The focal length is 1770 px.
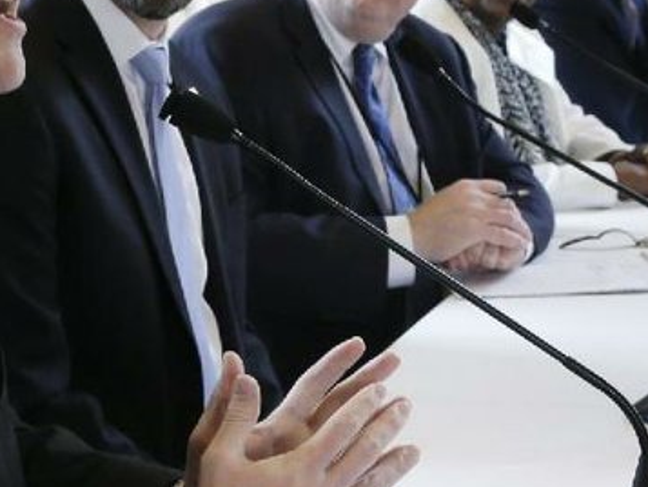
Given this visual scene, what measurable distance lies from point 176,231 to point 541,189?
2.73 feet

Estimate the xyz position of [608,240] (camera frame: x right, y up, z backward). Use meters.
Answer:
(0.41, 0.00, -2.61)

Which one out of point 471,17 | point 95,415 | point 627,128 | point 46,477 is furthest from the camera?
point 627,128

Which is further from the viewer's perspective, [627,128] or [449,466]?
[627,128]

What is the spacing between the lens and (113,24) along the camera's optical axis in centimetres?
200

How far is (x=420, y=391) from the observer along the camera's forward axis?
5.61 feet

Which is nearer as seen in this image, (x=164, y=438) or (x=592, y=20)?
(x=164, y=438)

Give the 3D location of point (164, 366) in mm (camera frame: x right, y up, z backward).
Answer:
(-171, -131, -1896)

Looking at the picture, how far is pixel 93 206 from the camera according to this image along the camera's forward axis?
72.5 inches

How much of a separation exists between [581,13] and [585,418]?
101 inches

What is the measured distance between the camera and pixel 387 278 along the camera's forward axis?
2.37 meters

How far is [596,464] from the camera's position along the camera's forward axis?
1.46 meters

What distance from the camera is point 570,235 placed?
2669 millimetres

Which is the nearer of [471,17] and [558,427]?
[558,427]

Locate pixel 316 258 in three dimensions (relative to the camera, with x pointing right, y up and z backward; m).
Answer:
(-0.01, -0.02, -2.34)

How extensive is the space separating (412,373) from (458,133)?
1.03 metres

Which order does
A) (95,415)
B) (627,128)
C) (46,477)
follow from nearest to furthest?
(46,477), (95,415), (627,128)

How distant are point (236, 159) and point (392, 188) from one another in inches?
19.0

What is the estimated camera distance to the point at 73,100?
6.14 ft

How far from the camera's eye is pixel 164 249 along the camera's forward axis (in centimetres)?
189

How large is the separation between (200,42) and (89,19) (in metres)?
0.57

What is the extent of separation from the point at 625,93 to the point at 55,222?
7.60 feet

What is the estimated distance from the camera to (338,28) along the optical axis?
103 inches
